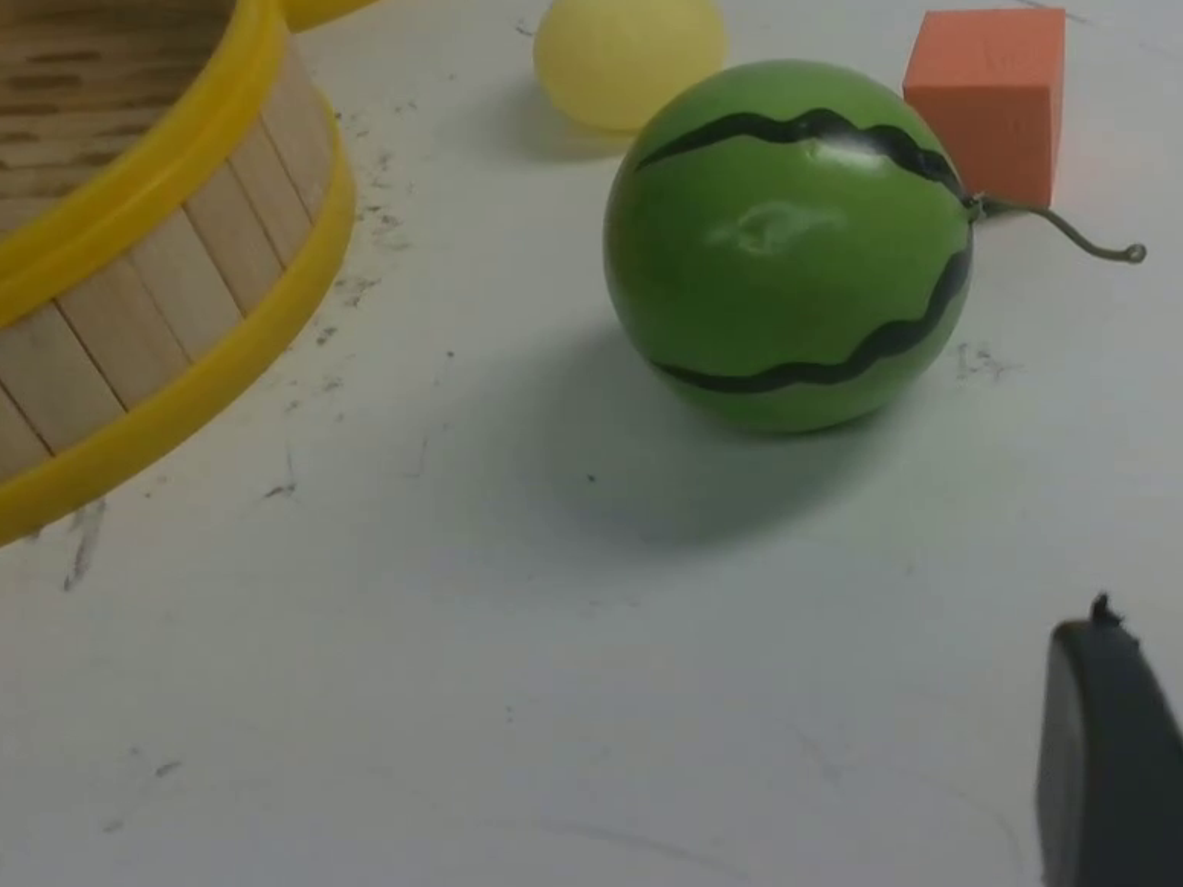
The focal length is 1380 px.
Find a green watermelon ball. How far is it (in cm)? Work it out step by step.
Position in the image: (786, 205)
Edge pixels: (661, 110), (914, 377)
Apparent size = √((914 - 661)² + (377 - 110)²) = 368 px
Real size ≈ 7.3 cm
Depth = focal length × real size / apparent size = 1380 × 7.3 / 368 = 27.4 cm
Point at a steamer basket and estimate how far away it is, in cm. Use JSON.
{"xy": [40, 269], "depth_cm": 29.5}
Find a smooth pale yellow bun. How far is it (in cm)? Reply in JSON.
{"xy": [631, 40], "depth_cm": 37.9}
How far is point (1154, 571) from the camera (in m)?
0.263
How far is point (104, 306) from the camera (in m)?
0.309
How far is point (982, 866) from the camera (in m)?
0.227
